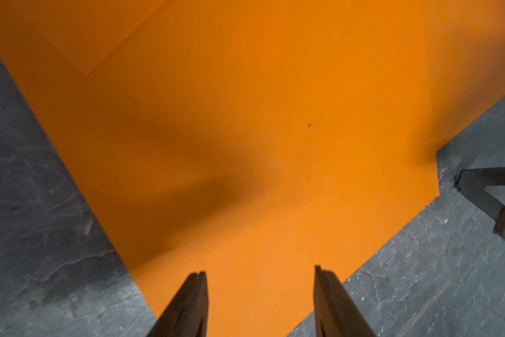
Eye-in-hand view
So if I just push forward from here, do I pass within 0.7 inches of the orange sheet at (240,139)? True or false?
False.
Tool tip moves 3 inches along its heading. Still short of the orange sheet at (240,139) afterwards? True or false?
False.
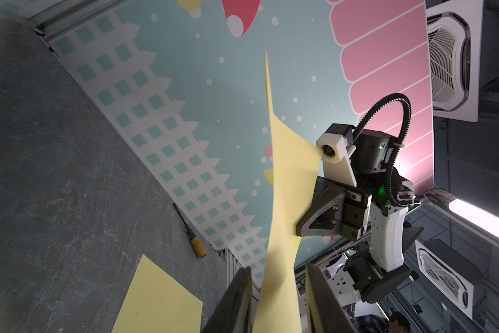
Tool tip moves 3.9 inches along its heading. Still short of the yellow sheet at (160,314) afterwards? True or false?
True.
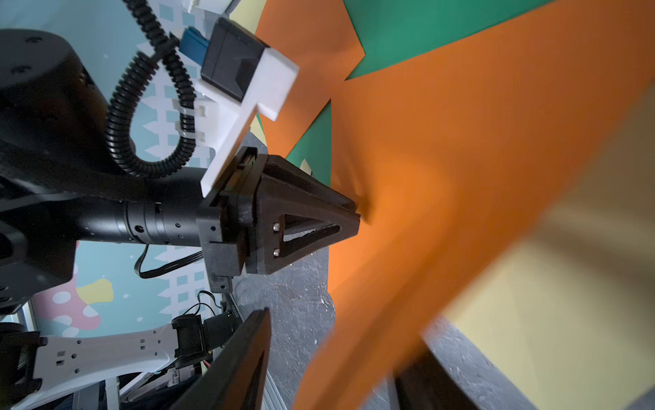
Tool tip moves 5 inches along its heading. Still short of the gripped orange sheet at (524,94) afterwards? True or false?
False.
